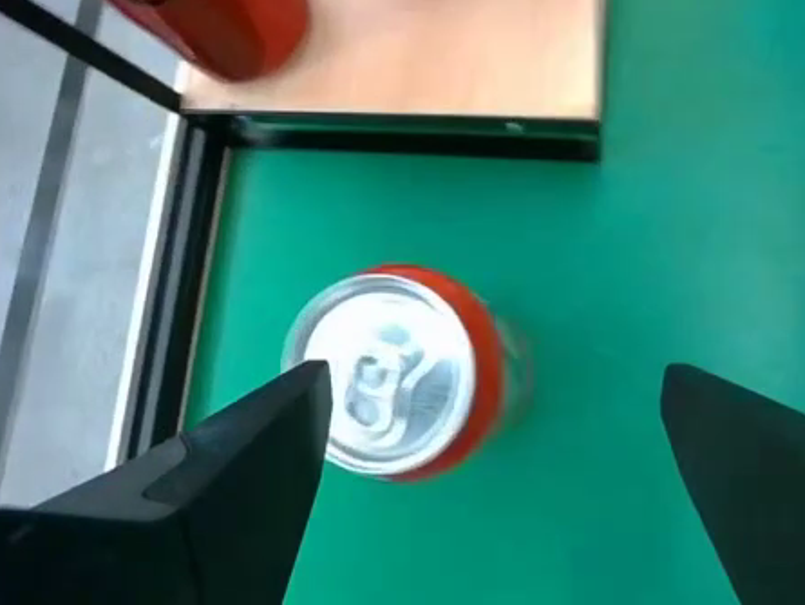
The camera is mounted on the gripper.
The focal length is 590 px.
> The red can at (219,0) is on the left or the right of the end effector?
left
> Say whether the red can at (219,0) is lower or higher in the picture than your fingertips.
higher
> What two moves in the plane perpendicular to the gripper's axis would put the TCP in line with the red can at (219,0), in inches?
3.7 in left; 3.2 in up
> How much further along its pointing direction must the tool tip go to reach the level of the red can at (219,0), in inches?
5.6 in
